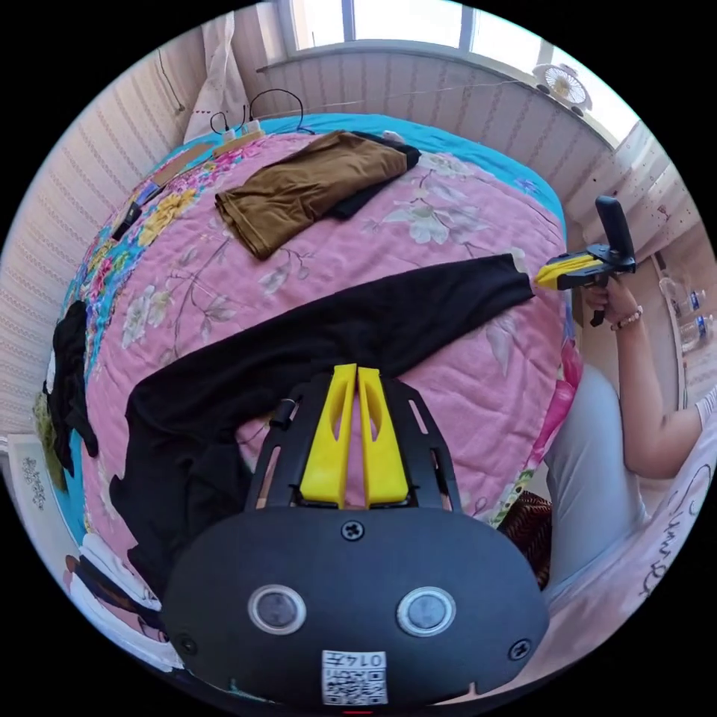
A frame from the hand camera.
Prompt: Does the spot at pixel (517, 447) lie beyond 4 inches of the camera? Write 1 for yes and 0 for no.
Response: 1

Prompt: From this vantage point, how far off is the spot at pixel (470, 364)? [inches] Tell me briefly.
Response: Somewhere near 9 inches.

Prompt: What distance separates the spot at pixel (390, 353) from the camera? [inches] Tell me briefly.
Response: 9 inches from the camera.

Prompt: Say how much deeper the spot at pixel (232, 324) sits than the spot at pixel (466, 453). [inches] Tell me briefly.
Response: Close to 2 inches.

Prompt: Are the camera and the spot at pixel (360, 284) separated by more than 6 inches? Write 1 for yes and 0 for no.
Response: 1

Prompt: dist the spot at pixel (220, 274) to the spot at pixel (517, 447)? [inches] Tell me briefly.
Response: Around 20 inches.

Prompt: Compute the depth of the spot at pixel (220, 274) in camera coordinates. [inches] Answer in a sentence.
Response: The spot at pixel (220, 274) sits about 11 inches away.

Prompt: Measure how far the spot at pixel (470, 364) and the spot at pixel (232, 324) are from each other. [inches] Tell me briefly.
Response: Estimated: 13 inches.

